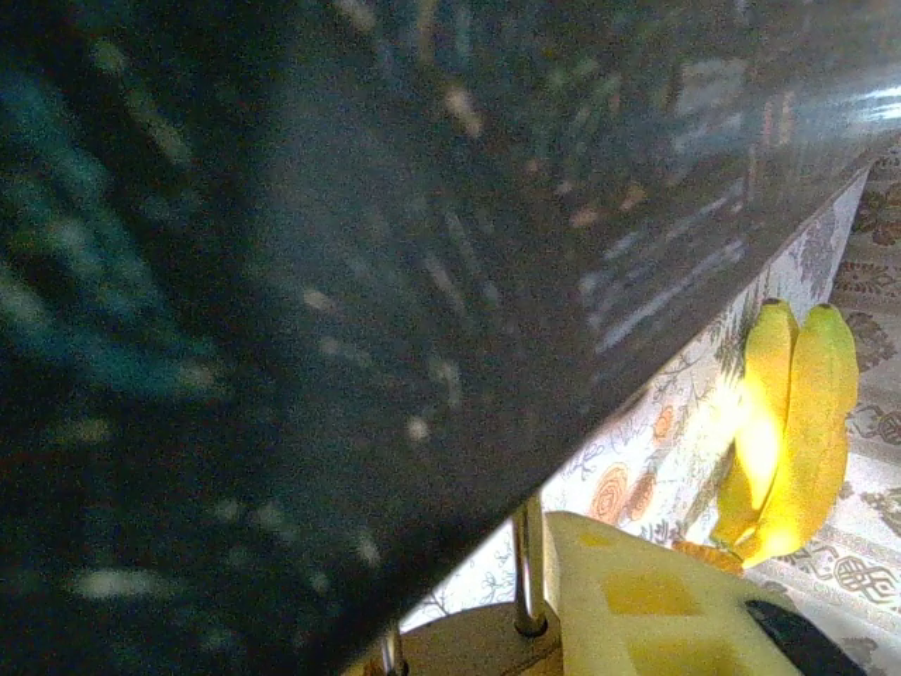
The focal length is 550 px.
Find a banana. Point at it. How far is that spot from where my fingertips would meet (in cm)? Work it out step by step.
Where the fingertips would meet: pixel (465, 539), depth ≈ 9.4 cm
Banana: pixel (767, 348), depth ≈ 32.9 cm
Ahead = object depth - fingertip depth = 32.9 - 9.4 = 23.5 cm
Right of the fingertips ≈ 18.7 cm
Down from the fingertips ≈ -2.9 cm
Total distance = sqrt(ahead^2 + right^2 + down^2) = sqrt(23.5^2 + 18.7^2 + (-2.9)^2) = 30.2 cm
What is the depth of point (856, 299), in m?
0.555
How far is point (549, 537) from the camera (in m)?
0.080
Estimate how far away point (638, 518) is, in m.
0.282
